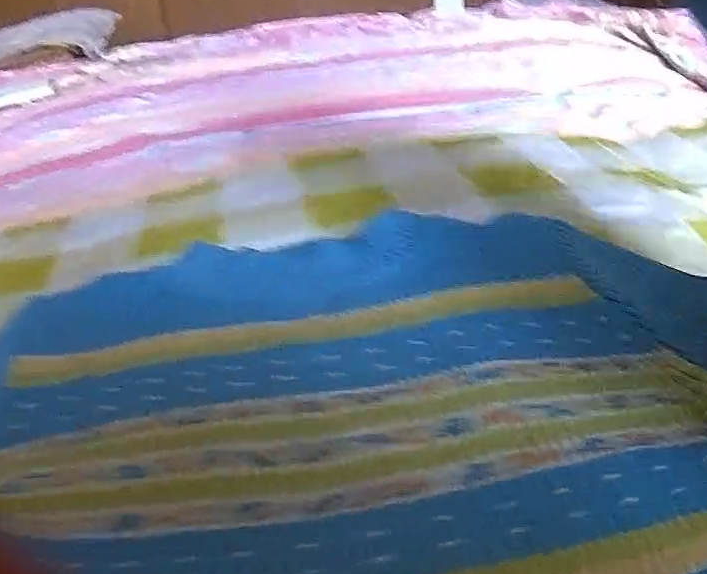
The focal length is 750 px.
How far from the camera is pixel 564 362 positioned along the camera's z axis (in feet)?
1.02

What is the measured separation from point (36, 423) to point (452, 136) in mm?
414

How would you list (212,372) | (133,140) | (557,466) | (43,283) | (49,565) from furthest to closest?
(133,140)
(43,283)
(212,372)
(557,466)
(49,565)

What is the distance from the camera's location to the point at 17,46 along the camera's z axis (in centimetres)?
132.5

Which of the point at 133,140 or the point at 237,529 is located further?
the point at 133,140

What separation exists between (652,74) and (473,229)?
0.53 meters

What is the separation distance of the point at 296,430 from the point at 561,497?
0.11m

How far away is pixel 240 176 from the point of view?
57.1 centimetres

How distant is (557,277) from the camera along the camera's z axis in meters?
0.37

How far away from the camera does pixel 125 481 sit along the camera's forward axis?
27.1 cm

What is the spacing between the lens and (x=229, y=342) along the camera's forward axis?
0.35 m

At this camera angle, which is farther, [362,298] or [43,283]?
[43,283]

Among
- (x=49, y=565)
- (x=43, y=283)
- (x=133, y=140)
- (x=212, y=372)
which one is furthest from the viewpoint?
(x=133, y=140)

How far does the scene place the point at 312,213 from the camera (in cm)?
48.3

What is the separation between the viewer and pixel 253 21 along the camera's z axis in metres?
2.20

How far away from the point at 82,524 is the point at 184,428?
60 millimetres

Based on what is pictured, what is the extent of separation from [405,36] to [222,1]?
52.67 inches

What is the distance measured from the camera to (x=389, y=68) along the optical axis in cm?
84.7

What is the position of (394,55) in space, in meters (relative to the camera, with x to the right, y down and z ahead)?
(0.050, -0.294, 0.906)

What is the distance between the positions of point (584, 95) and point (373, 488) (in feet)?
1.94

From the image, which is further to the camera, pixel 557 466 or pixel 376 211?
pixel 376 211

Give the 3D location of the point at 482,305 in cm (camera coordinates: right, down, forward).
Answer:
(6.2, 0.8, 35.6)

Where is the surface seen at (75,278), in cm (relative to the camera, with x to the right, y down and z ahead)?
(-17.3, -1.0, 44.3)
